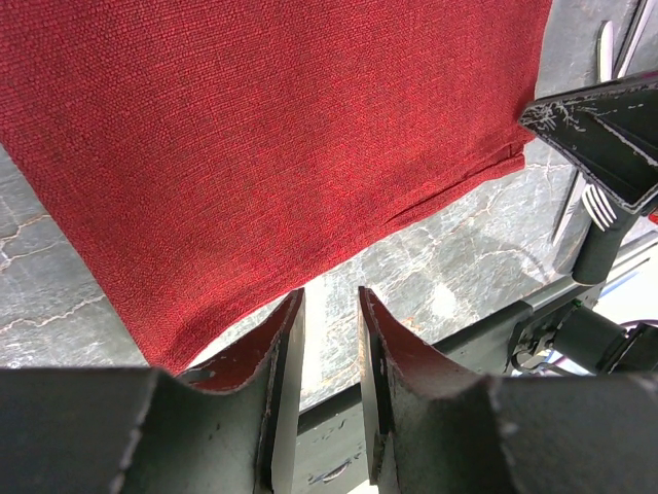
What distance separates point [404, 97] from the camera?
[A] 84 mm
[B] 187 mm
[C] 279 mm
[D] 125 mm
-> B
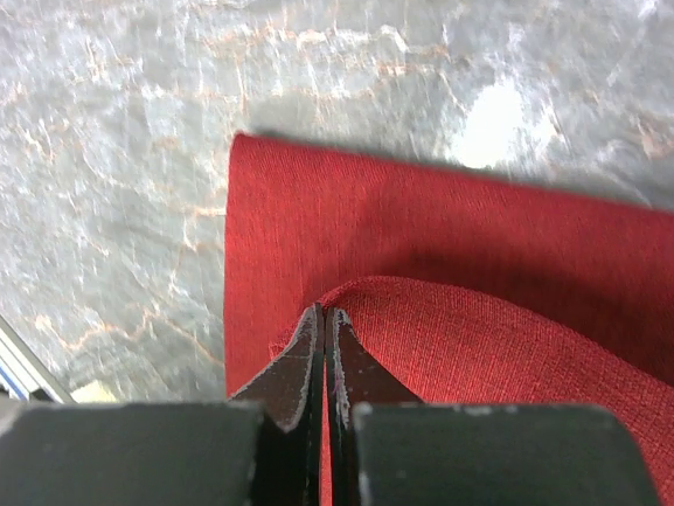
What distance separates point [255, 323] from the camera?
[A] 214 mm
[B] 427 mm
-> A
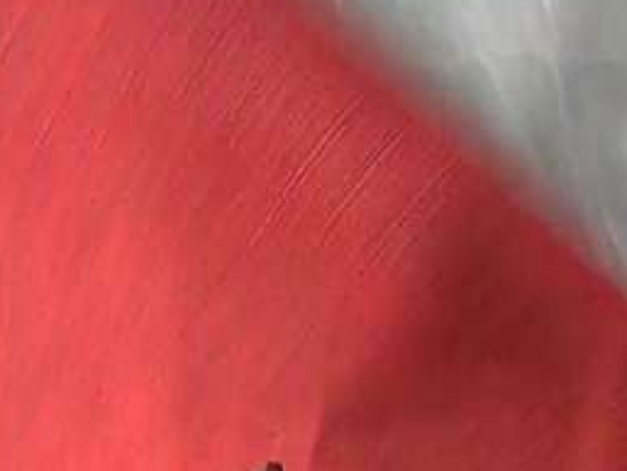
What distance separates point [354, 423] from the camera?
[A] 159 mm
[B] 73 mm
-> A
